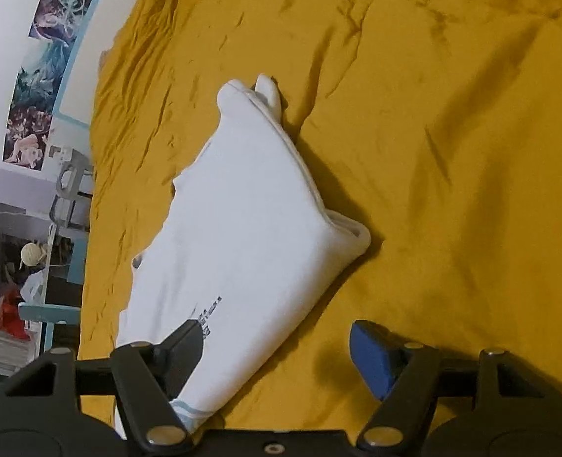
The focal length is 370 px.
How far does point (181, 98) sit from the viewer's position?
2.275 ft

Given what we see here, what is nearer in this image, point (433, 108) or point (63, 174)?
point (433, 108)

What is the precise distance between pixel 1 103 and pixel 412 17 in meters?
2.187

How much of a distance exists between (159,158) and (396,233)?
0.617 metres

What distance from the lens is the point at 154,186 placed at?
616 millimetres

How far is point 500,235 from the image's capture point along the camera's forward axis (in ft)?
0.361

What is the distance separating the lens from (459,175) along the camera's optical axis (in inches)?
5.13

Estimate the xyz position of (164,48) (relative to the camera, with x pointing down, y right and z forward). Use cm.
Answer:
(-66.5, -42.2, 117.7)

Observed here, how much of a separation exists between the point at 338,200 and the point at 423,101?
72mm

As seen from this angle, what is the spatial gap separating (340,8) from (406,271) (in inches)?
8.21

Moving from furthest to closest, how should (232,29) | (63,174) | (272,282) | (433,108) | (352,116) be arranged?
(63,174)
(232,29)
(352,116)
(272,282)
(433,108)

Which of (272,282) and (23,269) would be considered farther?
(23,269)

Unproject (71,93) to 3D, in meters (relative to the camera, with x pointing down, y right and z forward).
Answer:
(-0.727, -1.102, 1.612)

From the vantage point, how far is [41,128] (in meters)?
1.698

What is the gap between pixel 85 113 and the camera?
1717mm

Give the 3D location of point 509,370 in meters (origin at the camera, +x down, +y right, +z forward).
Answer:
(0.034, 0.056, 0.071)

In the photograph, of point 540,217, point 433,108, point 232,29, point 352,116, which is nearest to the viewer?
point 540,217

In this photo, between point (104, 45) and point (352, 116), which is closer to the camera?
point (352, 116)

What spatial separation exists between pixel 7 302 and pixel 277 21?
8.897 feet

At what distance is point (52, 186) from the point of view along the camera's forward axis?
1.934 m

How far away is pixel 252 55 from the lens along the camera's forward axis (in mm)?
382

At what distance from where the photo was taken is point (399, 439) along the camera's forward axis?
0.053m

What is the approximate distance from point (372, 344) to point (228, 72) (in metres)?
0.426
